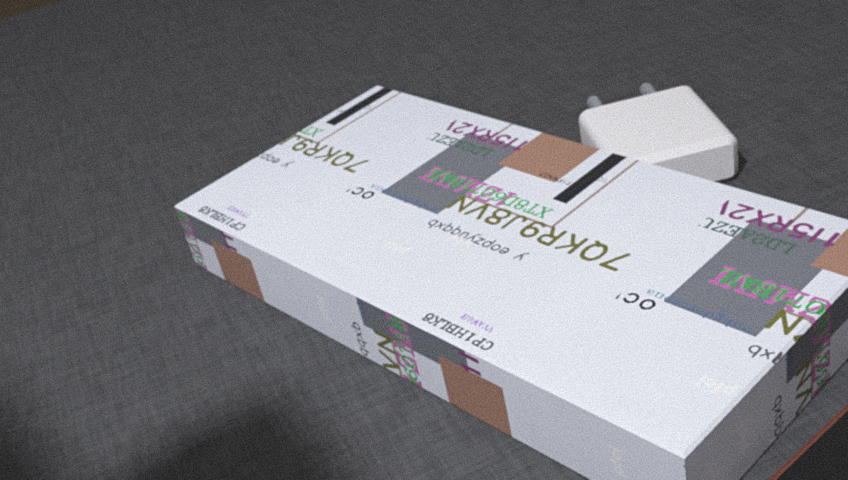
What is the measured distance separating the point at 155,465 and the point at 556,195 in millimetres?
128

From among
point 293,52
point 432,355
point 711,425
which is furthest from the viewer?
point 293,52

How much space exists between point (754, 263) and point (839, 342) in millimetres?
26

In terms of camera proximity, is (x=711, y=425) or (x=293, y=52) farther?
(x=293, y=52)

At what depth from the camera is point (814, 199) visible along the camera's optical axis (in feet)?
1.026

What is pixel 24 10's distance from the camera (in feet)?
8.679

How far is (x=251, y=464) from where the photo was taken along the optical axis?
0.266 meters

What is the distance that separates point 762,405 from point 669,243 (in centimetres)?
5.3

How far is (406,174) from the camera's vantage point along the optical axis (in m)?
0.322

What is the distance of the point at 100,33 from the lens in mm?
552

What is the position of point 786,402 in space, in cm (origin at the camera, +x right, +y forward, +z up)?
(8.0, 23.8, -3.6)

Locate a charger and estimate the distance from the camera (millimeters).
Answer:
(663, 132), 330 millimeters

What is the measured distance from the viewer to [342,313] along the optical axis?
28.7 centimetres

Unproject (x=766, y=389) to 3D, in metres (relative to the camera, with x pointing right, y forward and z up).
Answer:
(0.073, 0.228, -0.032)

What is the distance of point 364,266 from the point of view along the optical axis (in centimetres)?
28.6

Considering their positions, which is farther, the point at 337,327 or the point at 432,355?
the point at 337,327

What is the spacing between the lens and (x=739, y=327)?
238 mm

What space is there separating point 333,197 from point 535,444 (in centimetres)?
10.6
